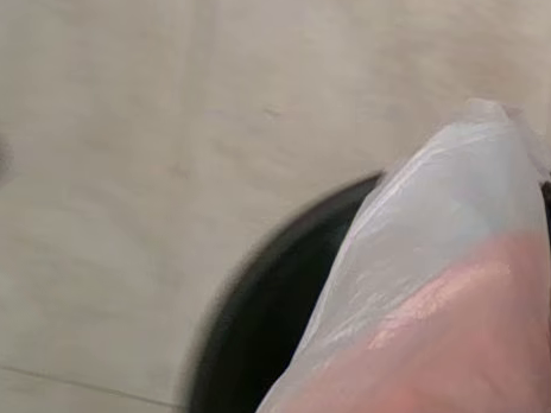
> What's the camera's distance to point x=276, y=337 in centimeters?
31.2 cm
> Say whether point x=324, y=156 is located less than 100 cm from the camera that shot this. Return a boolean.
true
> What's the distance from my viewpoint to point x=111, y=249 in centimeters?
70.5 cm
> Tell me: point x=64, y=113 or point x=375, y=77, which is nearer the camera?
point x=375, y=77
> What's the distance from my viewpoint to point x=101, y=31 in centimeters?
71.5 cm
> For this image, determine the depth of point x=197, y=167. (Unit: centimeters)
66.5 cm
> What distance is there between point x=276, y=337 and point x=64, y=113 in centimeters?
47.6 cm
> What's the as-the-crow-flies distance from point x=197, y=167 to point x=111, y=249 in centimeters?
10.9 cm
